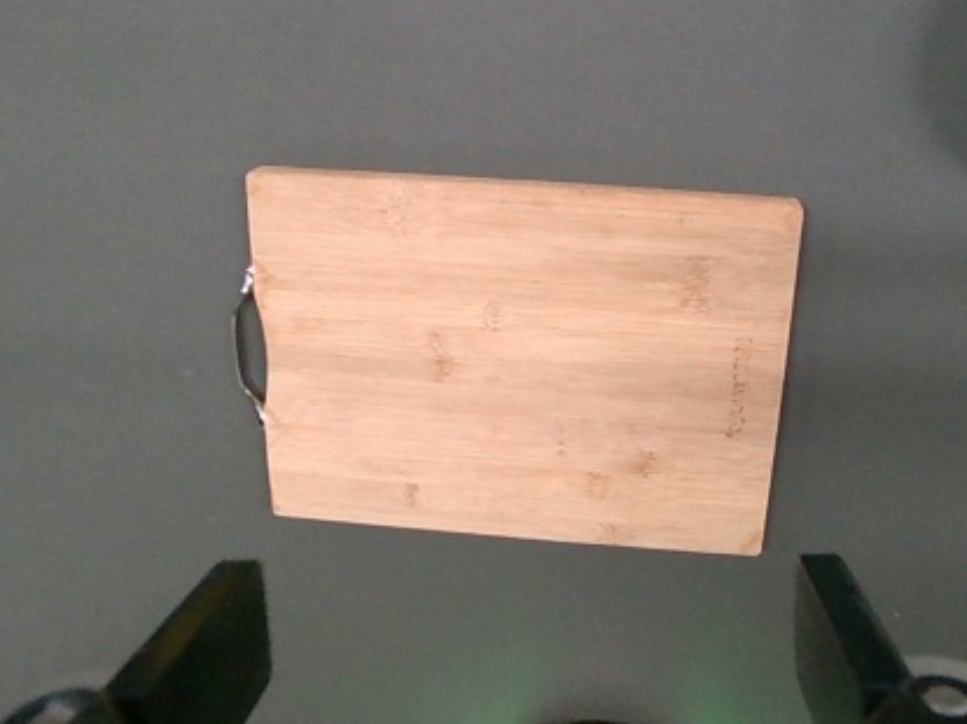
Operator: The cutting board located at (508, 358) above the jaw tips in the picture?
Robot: Yes
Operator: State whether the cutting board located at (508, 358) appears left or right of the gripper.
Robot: Left
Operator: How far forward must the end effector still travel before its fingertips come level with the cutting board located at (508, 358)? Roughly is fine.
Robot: 16 inches
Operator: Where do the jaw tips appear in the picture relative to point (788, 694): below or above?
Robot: Above
